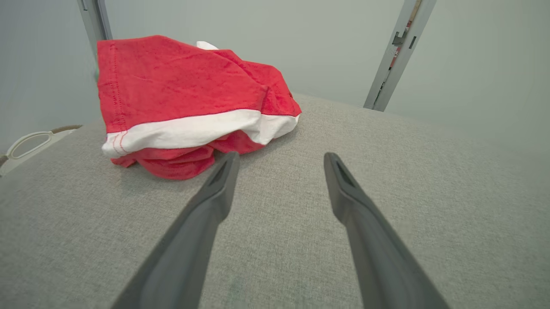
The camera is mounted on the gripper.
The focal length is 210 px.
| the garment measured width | 13.1 centimeters. |
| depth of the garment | 20.6 centimeters. |
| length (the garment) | 21.4 centimeters. |
